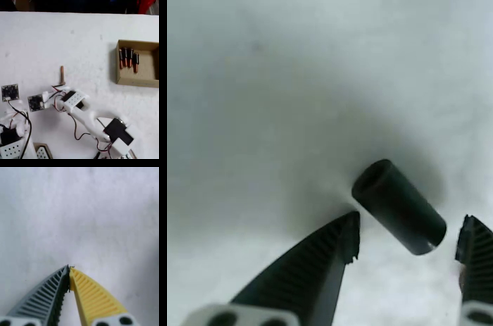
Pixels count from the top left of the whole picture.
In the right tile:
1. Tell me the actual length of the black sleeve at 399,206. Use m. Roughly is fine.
Best guess, 0.04 m.
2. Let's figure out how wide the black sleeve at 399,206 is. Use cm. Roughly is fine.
2 cm or so.
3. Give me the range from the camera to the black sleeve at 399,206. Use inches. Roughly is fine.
Looks like 5 in.
